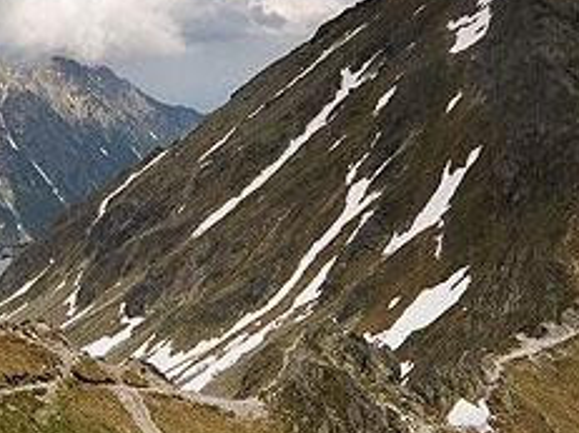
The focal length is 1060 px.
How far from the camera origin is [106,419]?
254 feet

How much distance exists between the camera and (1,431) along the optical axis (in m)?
64.3

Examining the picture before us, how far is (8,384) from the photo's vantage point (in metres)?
76.1

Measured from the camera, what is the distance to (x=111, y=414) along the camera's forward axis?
79037 millimetres
